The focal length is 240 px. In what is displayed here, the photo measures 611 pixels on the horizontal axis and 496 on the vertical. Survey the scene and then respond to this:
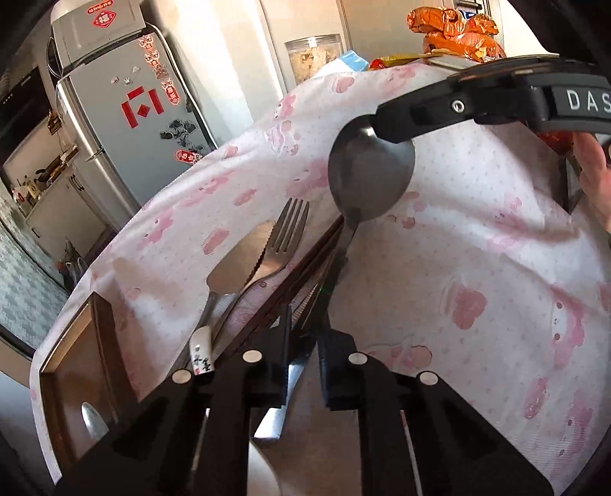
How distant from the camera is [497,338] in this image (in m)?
0.102

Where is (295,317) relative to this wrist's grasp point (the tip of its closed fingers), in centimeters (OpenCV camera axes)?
(-0.5, 0.6, 1.4)

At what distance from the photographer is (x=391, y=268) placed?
0.153 metres

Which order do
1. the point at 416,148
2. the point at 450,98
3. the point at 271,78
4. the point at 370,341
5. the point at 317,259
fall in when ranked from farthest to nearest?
the point at 271,78, the point at 416,148, the point at 317,259, the point at 370,341, the point at 450,98

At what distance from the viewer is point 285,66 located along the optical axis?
0.656 metres

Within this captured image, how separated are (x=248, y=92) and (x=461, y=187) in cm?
70.3

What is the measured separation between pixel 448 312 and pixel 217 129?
94.0 centimetres

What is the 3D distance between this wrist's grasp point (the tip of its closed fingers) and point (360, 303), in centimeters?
3.8

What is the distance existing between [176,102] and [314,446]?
92.5 cm

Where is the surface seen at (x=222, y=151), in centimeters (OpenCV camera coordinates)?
(-13.1, -16.3, 33.8)

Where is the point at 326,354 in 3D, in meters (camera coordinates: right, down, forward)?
(0.009, 0.038, 0.082)

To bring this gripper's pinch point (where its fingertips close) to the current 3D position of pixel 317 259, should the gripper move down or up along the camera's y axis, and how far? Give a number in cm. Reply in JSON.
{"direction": "up", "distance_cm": 3.0}

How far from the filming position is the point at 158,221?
0.263m

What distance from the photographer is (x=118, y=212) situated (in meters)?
0.834

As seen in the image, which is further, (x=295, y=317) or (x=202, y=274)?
(x=202, y=274)

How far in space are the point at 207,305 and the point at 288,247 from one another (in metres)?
0.077

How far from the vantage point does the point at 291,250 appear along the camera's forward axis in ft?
0.591

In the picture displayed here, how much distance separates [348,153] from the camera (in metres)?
0.102

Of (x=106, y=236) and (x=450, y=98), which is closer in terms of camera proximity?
(x=450, y=98)

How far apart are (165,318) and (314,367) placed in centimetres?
12.8

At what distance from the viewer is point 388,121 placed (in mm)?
84

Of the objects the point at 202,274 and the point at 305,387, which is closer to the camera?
the point at 305,387

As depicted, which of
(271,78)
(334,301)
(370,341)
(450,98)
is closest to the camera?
(450,98)

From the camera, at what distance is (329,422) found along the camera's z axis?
0.333 feet

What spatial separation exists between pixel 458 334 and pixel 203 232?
0.770ft

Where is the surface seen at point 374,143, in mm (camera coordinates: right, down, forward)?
(33, -50, 97)

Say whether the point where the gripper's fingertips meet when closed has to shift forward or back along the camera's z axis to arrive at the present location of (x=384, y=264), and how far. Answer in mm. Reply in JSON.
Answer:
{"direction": "forward", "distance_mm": 25}
